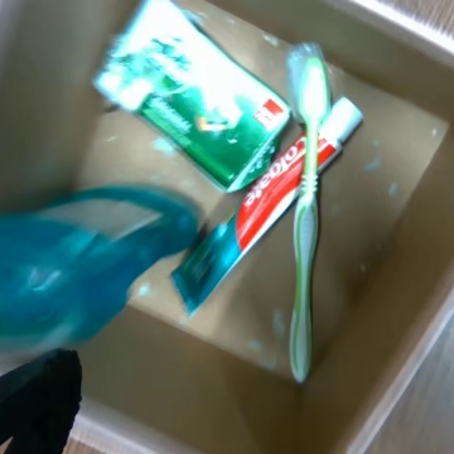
To hold on to the green toothbrush near x=307, y=81 with a single half-width crop, which side should I cut away, right or left?
left
If the toothpaste tube near x=226, y=245 and the green toothbrush near x=307, y=81 swapped places, which way would the toothpaste tube near x=226, y=245 have to move across the image, right or left?
right
